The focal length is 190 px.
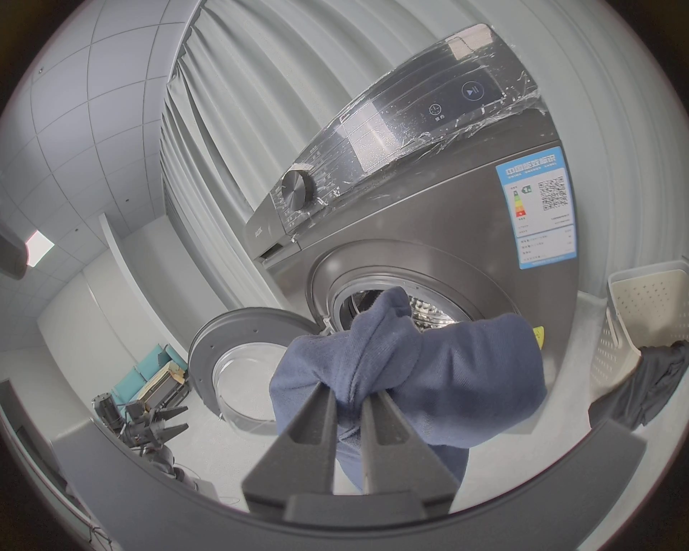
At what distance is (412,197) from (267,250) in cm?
32.3

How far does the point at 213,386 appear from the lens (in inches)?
15.91

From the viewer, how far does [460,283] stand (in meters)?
0.214

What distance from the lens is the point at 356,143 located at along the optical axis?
17.7 centimetres

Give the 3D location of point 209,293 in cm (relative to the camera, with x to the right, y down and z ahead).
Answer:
(-244.4, 35.6, 292.3)

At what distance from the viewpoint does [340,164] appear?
20.0 cm

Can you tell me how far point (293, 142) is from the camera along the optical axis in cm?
75.0

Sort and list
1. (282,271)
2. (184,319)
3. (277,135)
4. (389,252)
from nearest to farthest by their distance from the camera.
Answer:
1. (389,252)
2. (282,271)
3. (277,135)
4. (184,319)

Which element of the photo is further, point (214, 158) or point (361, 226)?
point (214, 158)

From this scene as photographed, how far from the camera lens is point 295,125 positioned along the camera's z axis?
69.1cm

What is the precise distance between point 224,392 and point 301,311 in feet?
1.091

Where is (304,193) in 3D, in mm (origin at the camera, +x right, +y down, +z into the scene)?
(-54, -110, 237)

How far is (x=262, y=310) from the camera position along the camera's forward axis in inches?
16.77

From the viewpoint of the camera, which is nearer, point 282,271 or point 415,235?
point 415,235

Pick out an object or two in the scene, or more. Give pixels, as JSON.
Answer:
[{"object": "blue cloth", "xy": [431, 373]}]

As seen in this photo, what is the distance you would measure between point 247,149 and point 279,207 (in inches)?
38.13

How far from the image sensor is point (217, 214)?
1.251m

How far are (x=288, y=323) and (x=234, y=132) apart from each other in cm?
120.5
